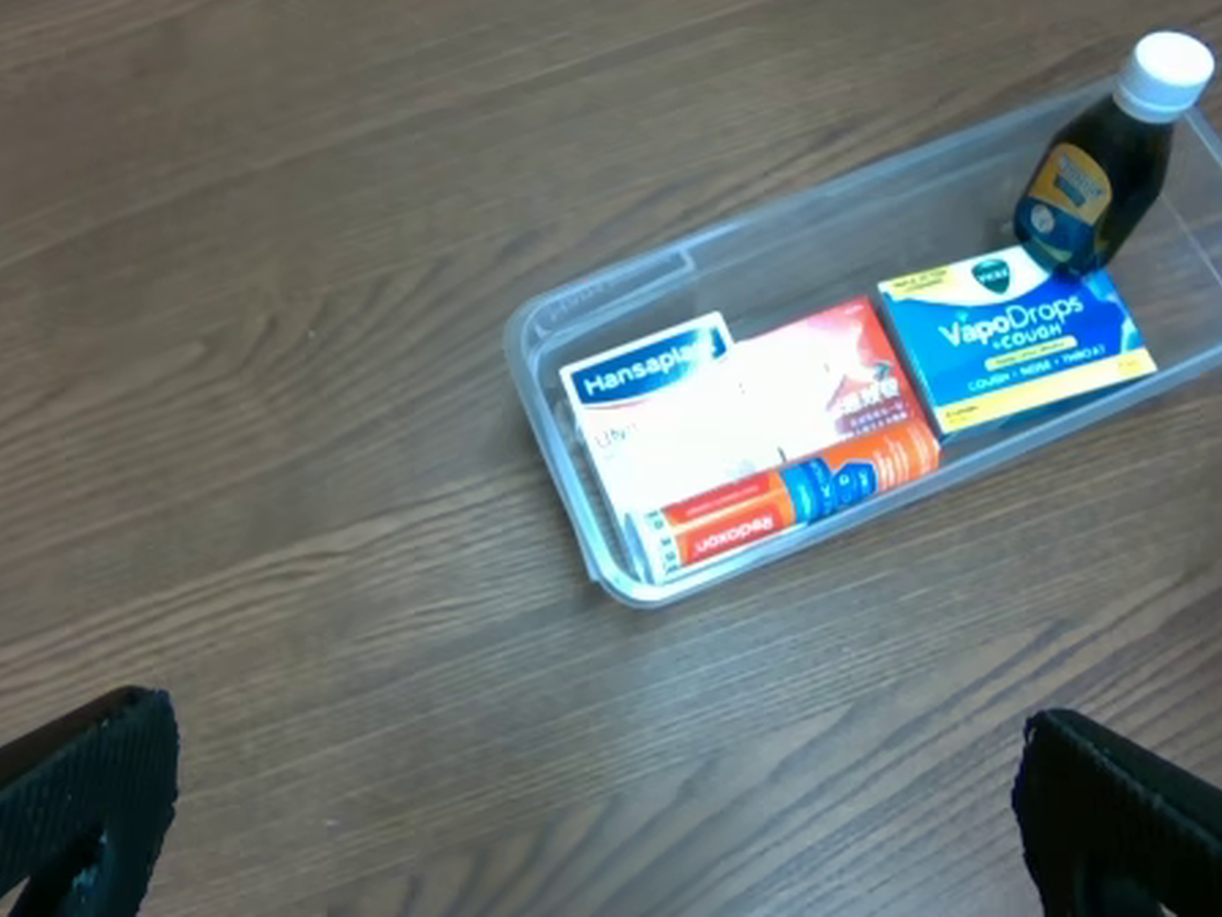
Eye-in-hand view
- Where is the dark bottle located with respect to the camera? Answer as x, y, z in cm, with axes x right, y down, z forward.
= [22.0, -10.7, 38.4]
